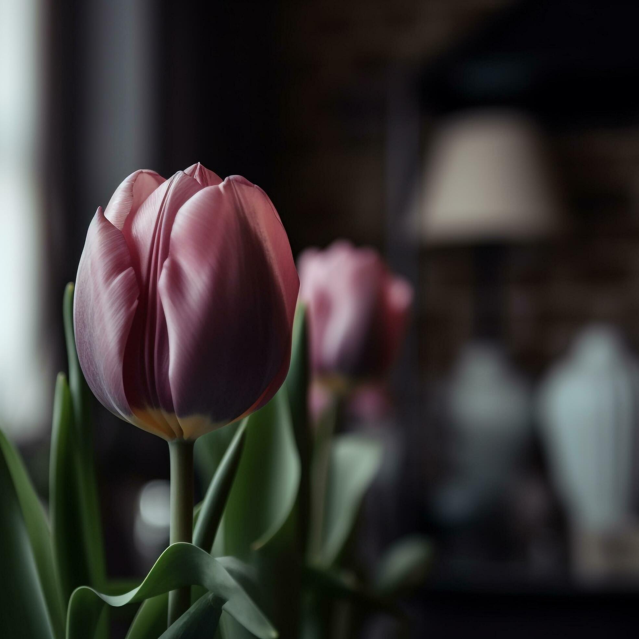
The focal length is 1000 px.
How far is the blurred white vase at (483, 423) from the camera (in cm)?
175.1
